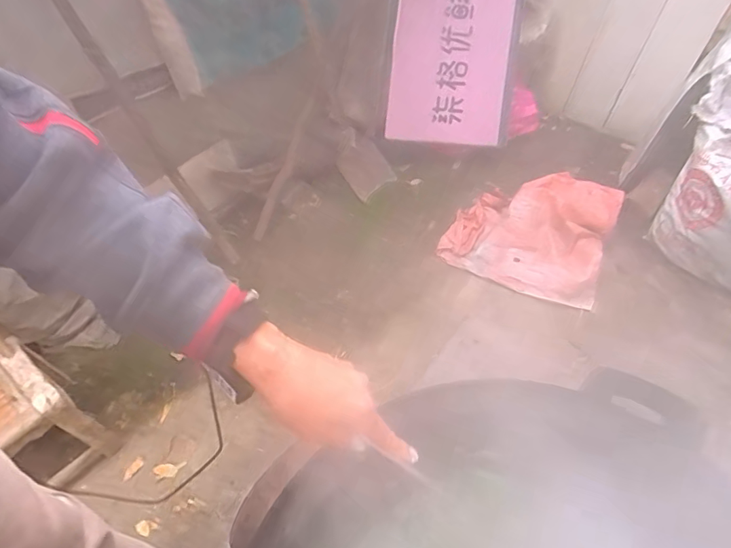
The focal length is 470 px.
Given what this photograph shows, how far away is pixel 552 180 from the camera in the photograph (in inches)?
69.60

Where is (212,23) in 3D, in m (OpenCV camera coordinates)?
(-0.506, -0.828, 1.550)

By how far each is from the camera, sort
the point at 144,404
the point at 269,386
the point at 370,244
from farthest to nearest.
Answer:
the point at 370,244, the point at 144,404, the point at 269,386

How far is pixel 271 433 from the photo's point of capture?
1271mm

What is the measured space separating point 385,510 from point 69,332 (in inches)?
47.06

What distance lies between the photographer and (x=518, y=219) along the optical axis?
168.7 cm

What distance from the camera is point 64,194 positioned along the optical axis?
32.3 centimetres

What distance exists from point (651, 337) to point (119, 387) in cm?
168.2

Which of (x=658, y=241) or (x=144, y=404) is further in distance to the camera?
(x=658, y=241)

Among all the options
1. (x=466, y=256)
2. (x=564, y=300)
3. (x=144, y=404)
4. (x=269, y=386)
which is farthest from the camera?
(x=466, y=256)

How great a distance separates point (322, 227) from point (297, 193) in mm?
170

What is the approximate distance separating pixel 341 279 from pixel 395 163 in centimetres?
57.5

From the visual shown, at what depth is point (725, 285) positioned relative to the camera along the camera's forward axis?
1.547 metres

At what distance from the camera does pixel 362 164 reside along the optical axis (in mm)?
1968

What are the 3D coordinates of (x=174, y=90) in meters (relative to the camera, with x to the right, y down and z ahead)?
(-0.620, -0.597, 1.528)

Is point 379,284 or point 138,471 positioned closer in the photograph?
point 138,471

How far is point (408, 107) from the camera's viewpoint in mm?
2062

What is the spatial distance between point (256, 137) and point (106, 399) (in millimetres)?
1110

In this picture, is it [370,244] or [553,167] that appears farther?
[553,167]

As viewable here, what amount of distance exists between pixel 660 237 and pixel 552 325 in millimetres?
611

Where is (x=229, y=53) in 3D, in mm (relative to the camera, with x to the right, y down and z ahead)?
(-456, -740, 1578)

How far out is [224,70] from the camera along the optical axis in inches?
62.66

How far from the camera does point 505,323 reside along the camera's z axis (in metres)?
1.541
